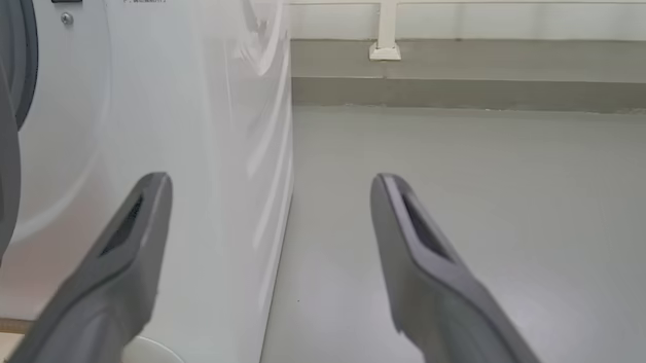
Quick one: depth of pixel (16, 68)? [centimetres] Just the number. 33.6
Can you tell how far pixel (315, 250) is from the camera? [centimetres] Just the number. 77.7
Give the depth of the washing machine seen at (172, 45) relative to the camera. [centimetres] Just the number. 30.2
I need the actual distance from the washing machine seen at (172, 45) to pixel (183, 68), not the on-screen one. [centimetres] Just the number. 1.6
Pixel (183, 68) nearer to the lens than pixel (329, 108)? yes
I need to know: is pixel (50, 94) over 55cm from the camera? no
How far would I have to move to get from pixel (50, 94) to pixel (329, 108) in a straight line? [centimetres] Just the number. 82.7
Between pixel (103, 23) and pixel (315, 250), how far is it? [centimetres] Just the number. 52.6
